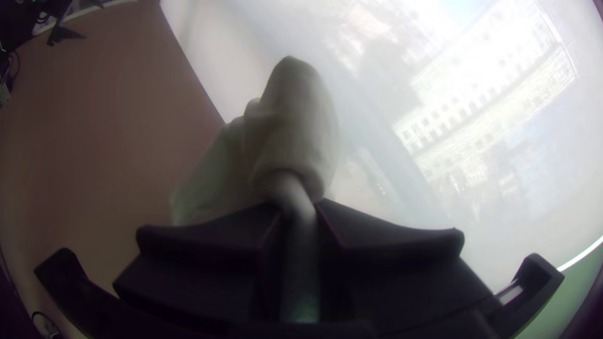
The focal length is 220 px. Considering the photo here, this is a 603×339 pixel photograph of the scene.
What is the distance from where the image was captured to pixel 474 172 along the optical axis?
0.314m

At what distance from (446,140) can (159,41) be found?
2.615 feet

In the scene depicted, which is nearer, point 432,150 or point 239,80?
point 432,150

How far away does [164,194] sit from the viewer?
13.82 inches

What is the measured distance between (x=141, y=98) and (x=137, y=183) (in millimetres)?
215

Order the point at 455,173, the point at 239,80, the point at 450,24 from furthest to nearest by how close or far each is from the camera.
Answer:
the point at 239,80, the point at 455,173, the point at 450,24

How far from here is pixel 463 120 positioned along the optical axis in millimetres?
306

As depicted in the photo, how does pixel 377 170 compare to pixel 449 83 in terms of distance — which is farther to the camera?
pixel 377 170

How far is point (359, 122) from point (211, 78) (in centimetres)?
41.3

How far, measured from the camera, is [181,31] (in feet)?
1.916

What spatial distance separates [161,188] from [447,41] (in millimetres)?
594

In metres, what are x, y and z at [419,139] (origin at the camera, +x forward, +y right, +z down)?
(0.381, 0.230, -0.009)

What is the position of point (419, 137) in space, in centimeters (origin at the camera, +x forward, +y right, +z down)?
(37.8, 23.0, -1.3)

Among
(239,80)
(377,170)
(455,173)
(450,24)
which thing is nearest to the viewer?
(450,24)

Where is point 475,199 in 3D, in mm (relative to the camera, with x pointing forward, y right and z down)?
(322, 352, 112)

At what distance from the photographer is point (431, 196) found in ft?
1.294

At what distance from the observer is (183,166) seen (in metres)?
0.402

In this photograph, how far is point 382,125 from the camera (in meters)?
0.425

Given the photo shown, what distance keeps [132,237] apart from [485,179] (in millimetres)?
670

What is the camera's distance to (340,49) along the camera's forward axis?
1.369 ft

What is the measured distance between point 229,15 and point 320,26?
1.103 ft

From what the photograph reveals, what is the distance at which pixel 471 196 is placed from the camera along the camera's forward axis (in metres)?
0.328
